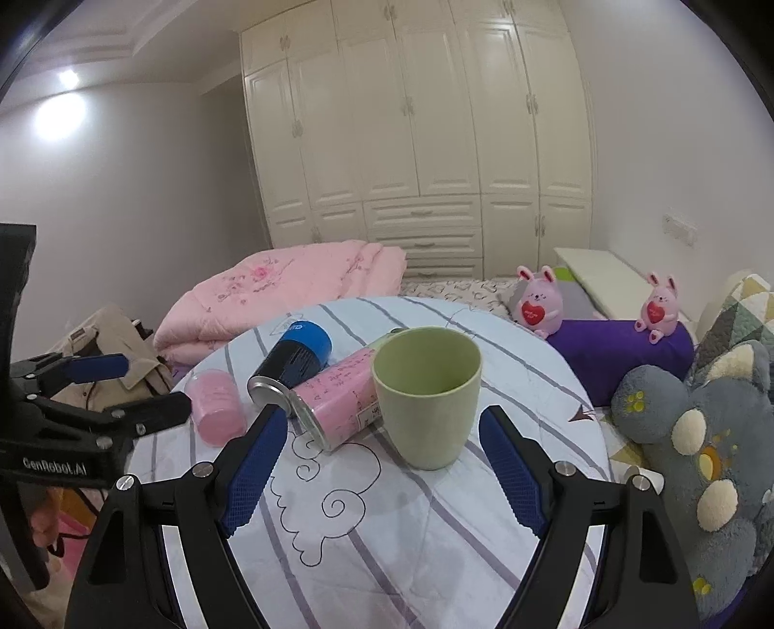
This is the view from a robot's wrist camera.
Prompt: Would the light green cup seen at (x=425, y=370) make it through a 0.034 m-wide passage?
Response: No.

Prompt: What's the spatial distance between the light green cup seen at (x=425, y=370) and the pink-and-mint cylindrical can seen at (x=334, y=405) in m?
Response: 0.081 m.

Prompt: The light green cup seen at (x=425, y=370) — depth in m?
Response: 0.241 m.

